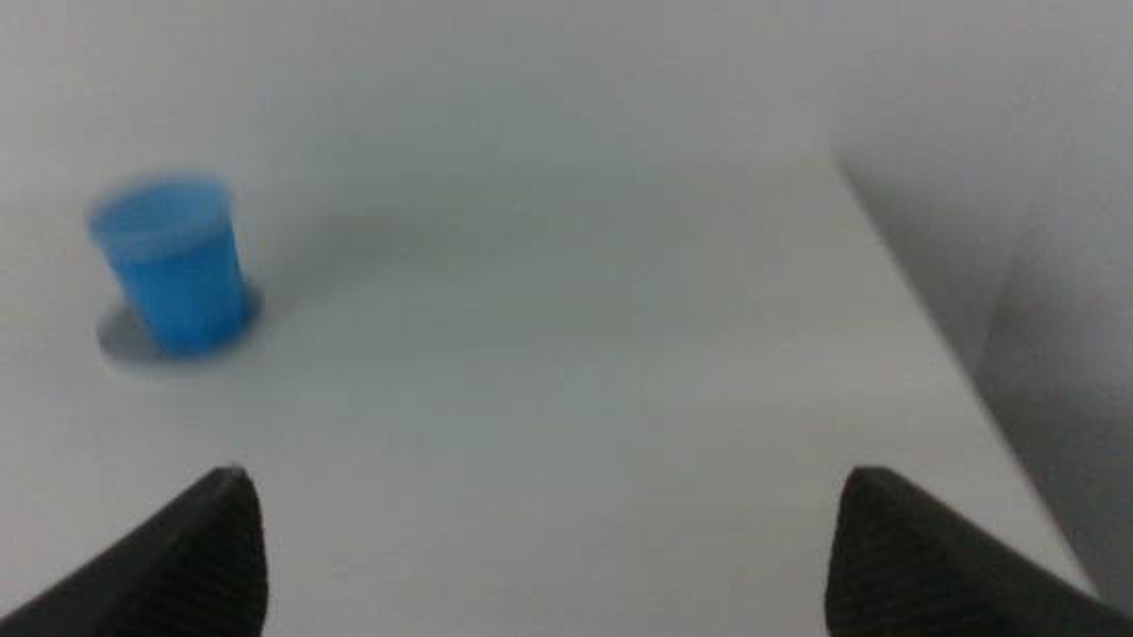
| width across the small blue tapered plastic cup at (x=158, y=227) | 6 cm |
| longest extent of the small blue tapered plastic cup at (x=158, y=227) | 10 cm |
